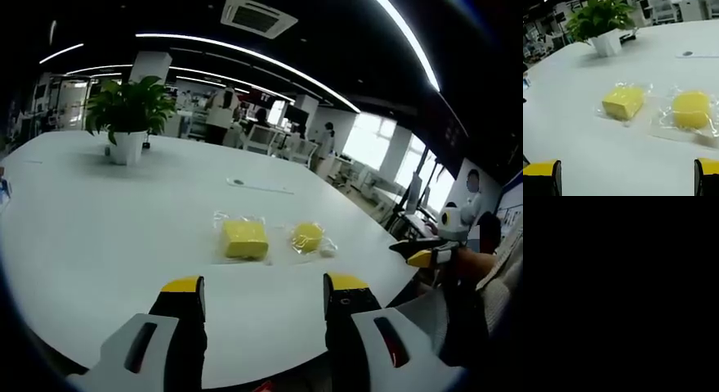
The point at (558, 173) and the point at (618, 155): how much farther off is the second one? Tell me briefly.
=> Around 218 mm deeper.
Where along the depth axis is the potted plant at (601, 26), counting from the camera? Tell me briefly.
=> About 789 mm.
So how far is the round block at (691, 110) from the potted plant at (601, 26)? Tell me briefly.
=> Looks like 669 mm.
The point at (558, 173) from the square block at (623, 102), distance? Tell me briefly.
=> Roughly 302 mm in a straight line.
Estimate the real-world distance between the point at (631, 108) and the point at (639, 68). Tell me briefly.
=> I'd say 272 mm.
Which object lies further away from the lens, the square block at (623, 102) or the round block at (691, 110)? Tell me briefly.
=> It's the square block.
Figure out whether the point at (527, 171) or the point at (631, 108) is nearer the camera. Tell me briefly.
=> I'd say the point at (527, 171).
